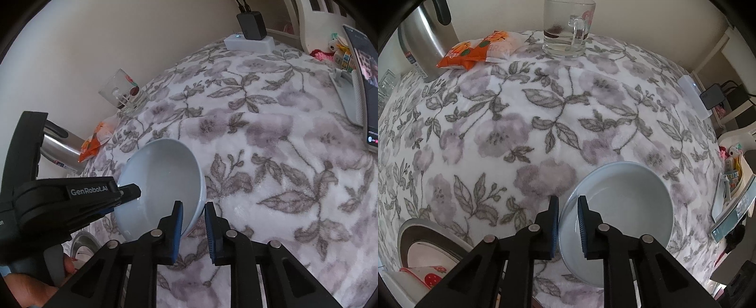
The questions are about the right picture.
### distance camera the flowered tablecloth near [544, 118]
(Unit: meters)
It's about 0.177 meters away.

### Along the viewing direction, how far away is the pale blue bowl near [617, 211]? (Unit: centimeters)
Depth: 13.5 centimeters.

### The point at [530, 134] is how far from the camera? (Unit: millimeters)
Looks like 171 millimeters.

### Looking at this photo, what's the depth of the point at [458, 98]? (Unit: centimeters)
It's 17.4 centimeters away.

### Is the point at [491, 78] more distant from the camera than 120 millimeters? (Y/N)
Y

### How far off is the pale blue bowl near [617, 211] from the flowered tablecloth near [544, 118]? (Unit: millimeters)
approx 138 millimeters

